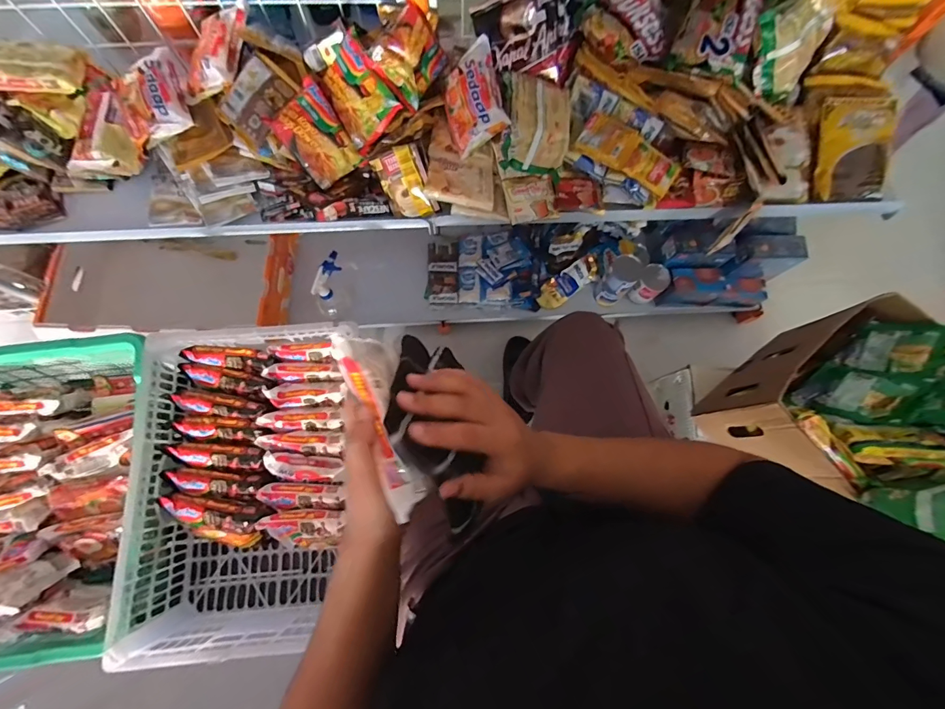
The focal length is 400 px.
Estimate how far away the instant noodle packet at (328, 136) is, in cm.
63.6
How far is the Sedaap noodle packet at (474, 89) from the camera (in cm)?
64.5
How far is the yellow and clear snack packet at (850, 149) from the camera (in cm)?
71.2
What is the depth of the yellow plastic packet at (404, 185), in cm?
66.8
